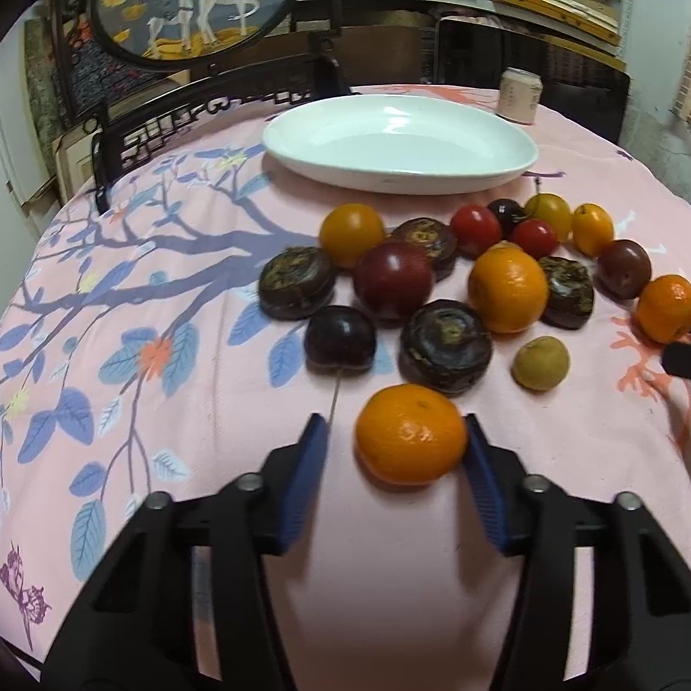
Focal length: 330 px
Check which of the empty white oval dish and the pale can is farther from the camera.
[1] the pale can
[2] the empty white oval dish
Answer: 1
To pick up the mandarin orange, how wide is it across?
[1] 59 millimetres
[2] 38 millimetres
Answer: 2
